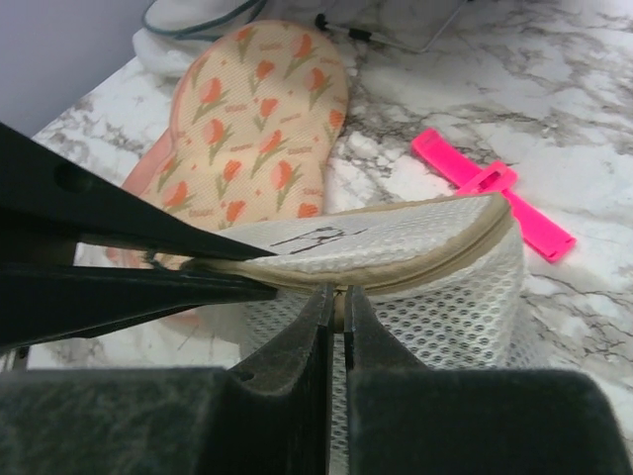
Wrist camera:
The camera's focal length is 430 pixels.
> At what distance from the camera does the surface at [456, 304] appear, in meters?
about 0.159 meters
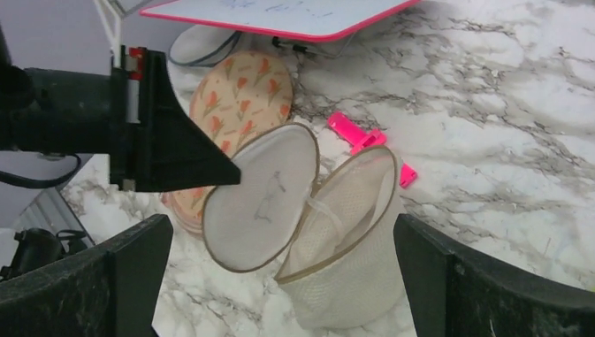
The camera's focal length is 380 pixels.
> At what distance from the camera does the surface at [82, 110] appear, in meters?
about 0.244 meters
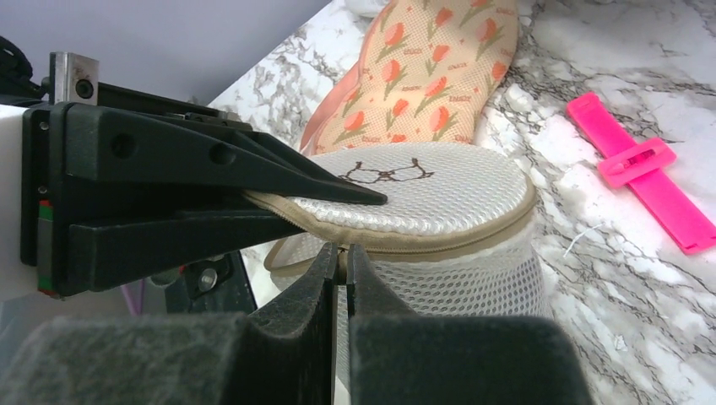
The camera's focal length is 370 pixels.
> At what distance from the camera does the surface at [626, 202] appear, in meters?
about 0.296 meters
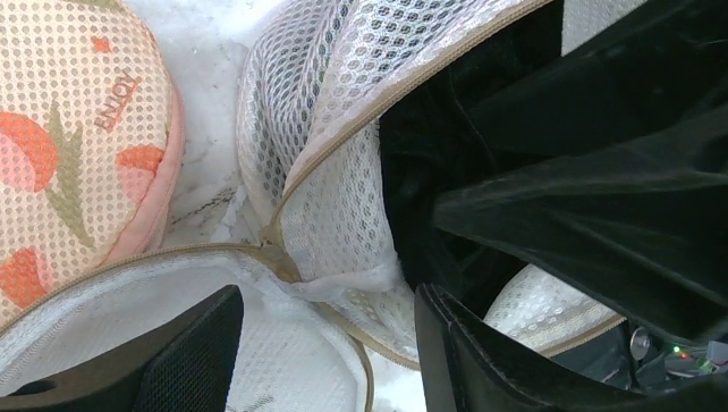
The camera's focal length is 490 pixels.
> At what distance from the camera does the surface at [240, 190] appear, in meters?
about 0.231 meters
